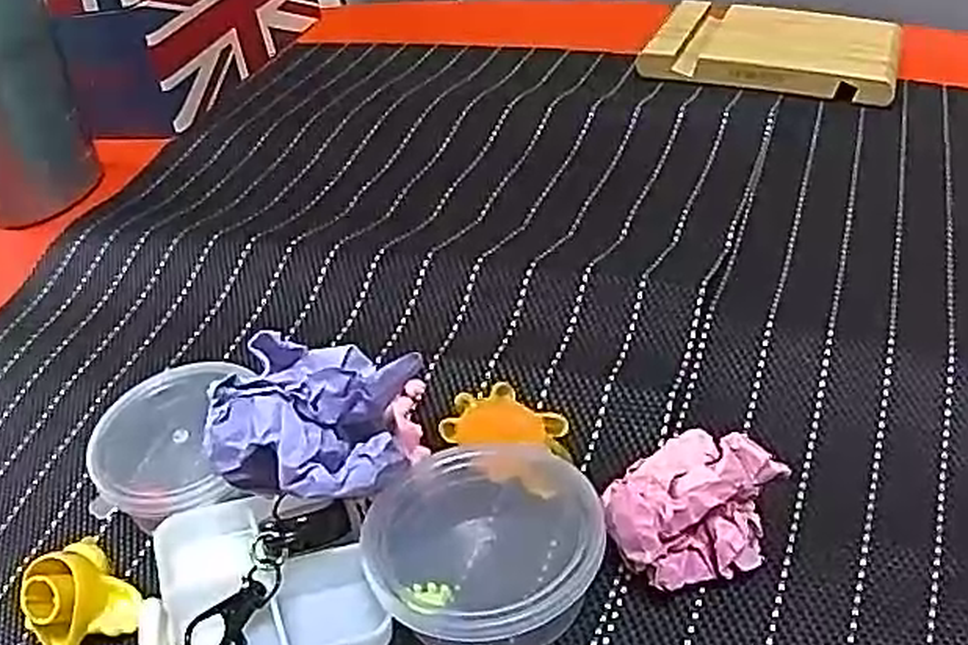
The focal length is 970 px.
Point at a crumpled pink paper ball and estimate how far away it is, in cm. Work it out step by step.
Position in the image: (697, 509)
Edge pixels: (608, 525), (760, 495)
Span in pixels = sqrt((760 - 608)^2 + (525 - 495)^2) = 155 px
Actual span ≈ 3.9 cm
Depth = focal length * actual span / span in pixels = 970 * 3.9 / 155 = 24.4 cm
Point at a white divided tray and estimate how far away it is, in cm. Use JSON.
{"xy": [292, 601], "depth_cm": 23.3}
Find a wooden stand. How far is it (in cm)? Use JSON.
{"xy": [772, 50], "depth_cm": 44.4}
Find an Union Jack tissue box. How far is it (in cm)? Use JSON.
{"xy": [201, 8], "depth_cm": 46.4}
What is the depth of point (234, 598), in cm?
22.9
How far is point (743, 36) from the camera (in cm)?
45.9
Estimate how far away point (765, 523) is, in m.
0.258
